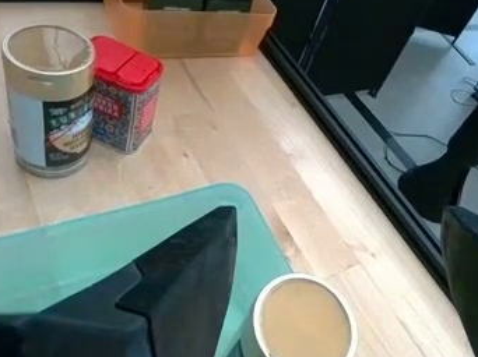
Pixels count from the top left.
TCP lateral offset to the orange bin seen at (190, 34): Left 13.1 centimeters.
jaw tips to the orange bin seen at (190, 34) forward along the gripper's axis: 42.7 centimeters.
